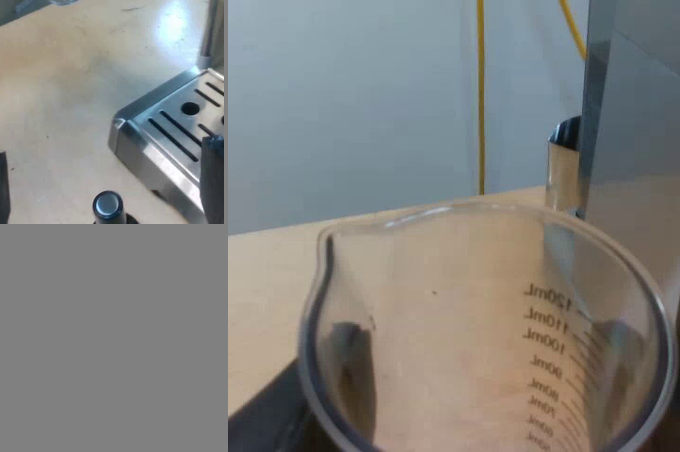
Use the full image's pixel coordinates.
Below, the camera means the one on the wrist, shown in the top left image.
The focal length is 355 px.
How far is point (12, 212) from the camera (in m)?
0.369
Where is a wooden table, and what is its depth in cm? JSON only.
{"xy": [53, 78], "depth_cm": 51.6}
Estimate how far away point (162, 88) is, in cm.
39.4
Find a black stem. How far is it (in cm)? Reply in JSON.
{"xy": [108, 204], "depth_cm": 28.3}
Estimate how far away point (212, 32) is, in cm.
34.2
